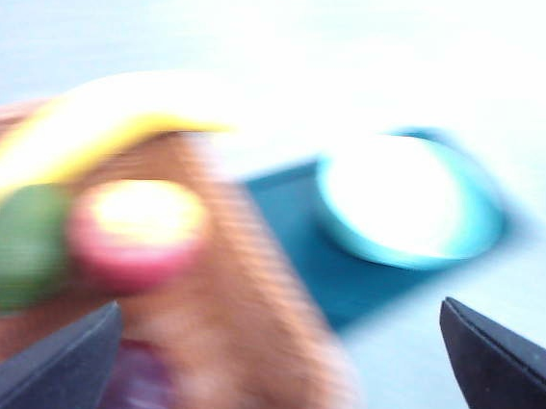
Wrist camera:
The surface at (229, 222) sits 29 cm from the camera.
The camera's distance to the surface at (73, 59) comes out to 45 cm.
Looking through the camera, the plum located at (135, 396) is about 21 cm away.
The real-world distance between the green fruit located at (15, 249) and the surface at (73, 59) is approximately 27 cm.
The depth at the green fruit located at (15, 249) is 25 cm.
